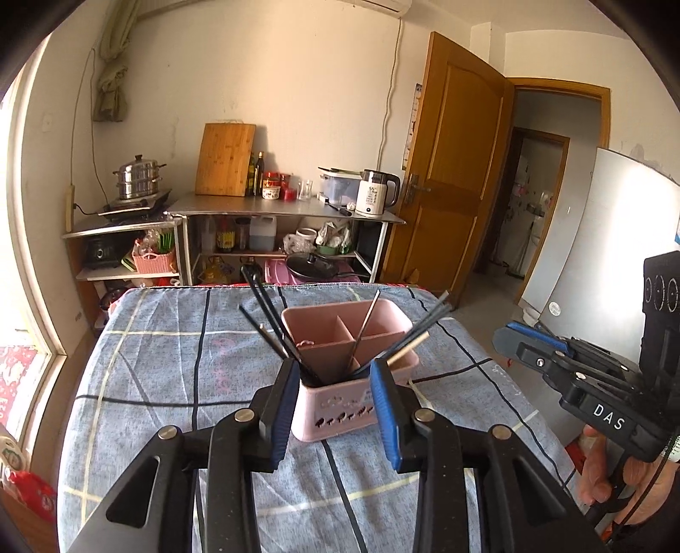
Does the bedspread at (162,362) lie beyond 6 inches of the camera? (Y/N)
Y
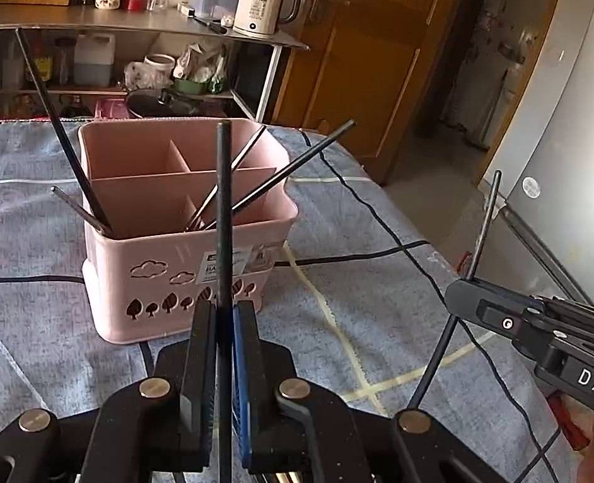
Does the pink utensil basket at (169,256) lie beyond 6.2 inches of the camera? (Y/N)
Y
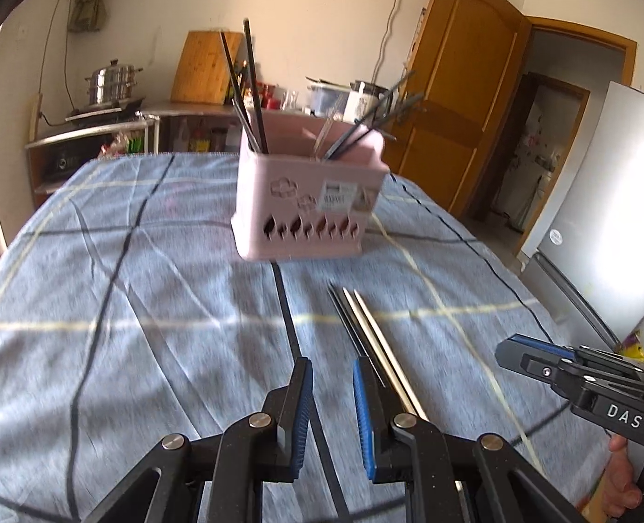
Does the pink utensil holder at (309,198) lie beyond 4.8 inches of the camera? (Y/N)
Y
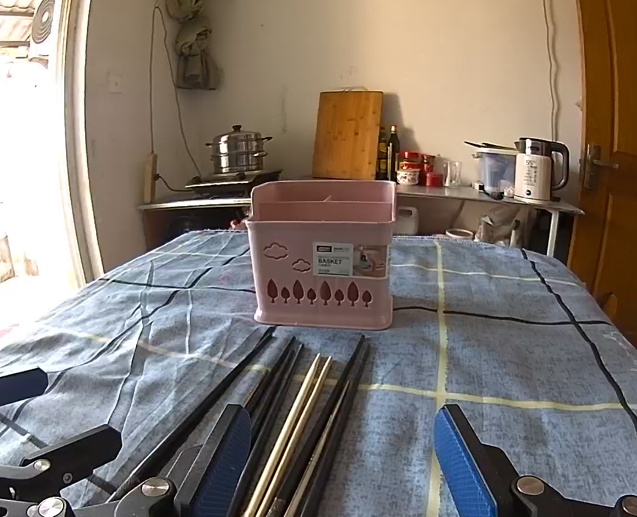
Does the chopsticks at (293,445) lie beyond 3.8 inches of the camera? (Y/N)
Y
